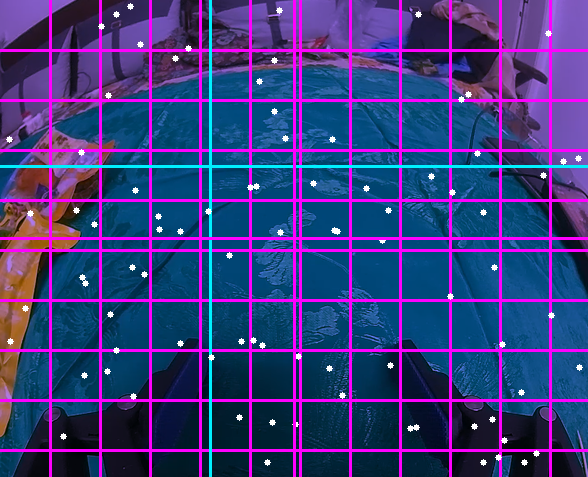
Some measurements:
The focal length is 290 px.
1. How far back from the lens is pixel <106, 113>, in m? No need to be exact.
around 0.38 m
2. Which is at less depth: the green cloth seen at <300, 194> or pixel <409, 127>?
the green cloth seen at <300, 194>
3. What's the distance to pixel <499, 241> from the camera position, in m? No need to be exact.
around 0.16 m
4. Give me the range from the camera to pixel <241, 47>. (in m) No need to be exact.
around 0.82 m
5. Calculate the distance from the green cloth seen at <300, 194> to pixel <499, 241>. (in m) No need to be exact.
around 0.14 m
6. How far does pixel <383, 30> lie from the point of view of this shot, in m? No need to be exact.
around 0.92 m
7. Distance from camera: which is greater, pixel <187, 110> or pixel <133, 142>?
pixel <187, 110>
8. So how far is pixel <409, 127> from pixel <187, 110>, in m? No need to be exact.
around 0.26 m
